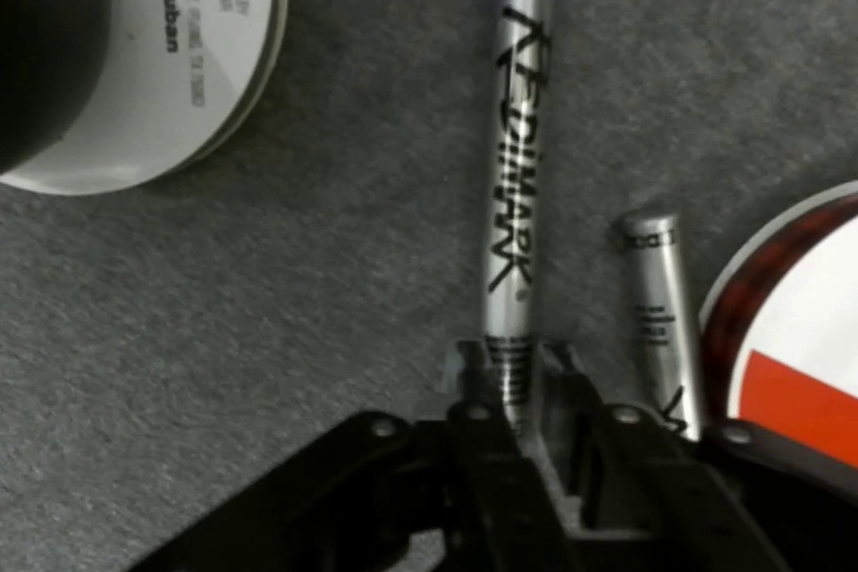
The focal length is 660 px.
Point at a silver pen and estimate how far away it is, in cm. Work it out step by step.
Position in the image: (521, 55)
Edges: (489, 209), (536, 211)
Span in the image = sqrt((536 - 489)**2 + (211 - 209)**2) = 47 px
Real span ~ 1.2 cm
Distance from the camera = focal length * real span / span in the image = 660 * 1.2 / 47 = 16.9 cm
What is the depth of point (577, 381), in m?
0.15
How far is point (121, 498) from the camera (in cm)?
20.2
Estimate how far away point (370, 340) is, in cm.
18.7
